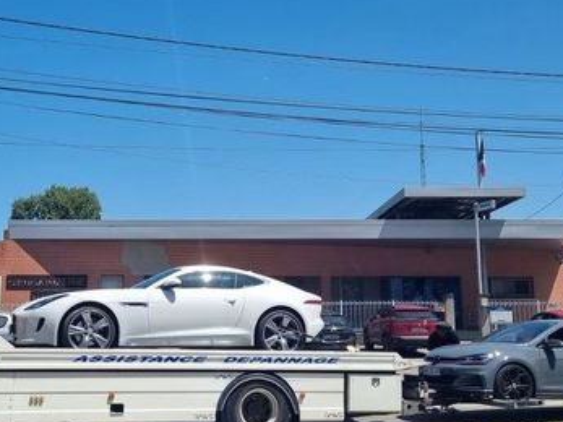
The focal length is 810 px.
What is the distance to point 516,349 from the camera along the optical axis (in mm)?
13360

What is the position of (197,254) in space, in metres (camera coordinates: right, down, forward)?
(-3.53, 1.80, 33.63)

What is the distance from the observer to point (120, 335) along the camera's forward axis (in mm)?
10298

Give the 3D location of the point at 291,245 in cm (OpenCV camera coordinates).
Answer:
(40, 148, 3430)

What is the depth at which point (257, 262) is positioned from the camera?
34011 millimetres

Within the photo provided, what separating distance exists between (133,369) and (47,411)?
3.79 feet

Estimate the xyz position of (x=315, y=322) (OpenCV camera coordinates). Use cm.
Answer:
(47, 156, 1135)

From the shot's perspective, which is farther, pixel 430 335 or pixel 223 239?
pixel 223 239

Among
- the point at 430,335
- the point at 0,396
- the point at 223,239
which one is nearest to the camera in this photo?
the point at 0,396

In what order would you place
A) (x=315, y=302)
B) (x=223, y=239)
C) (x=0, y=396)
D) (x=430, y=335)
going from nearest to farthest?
(x=0, y=396) < (x=315, y=302) < (x=430, y=335) < (x=223, y=239)

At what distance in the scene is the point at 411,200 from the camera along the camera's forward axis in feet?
116

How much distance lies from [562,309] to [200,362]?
20.7 metres

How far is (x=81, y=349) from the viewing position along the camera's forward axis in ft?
32.2

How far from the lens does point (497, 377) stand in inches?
510

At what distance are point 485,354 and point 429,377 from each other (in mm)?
970

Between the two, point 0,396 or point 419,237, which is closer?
point 0,396

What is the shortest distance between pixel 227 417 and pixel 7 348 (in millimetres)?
2940

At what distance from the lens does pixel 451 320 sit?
30.4 meters

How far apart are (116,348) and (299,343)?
8.46 ft

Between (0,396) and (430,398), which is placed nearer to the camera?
(0,396)

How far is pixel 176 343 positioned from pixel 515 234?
25965 mm

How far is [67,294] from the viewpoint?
406 inches

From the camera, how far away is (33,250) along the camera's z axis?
3210 cm
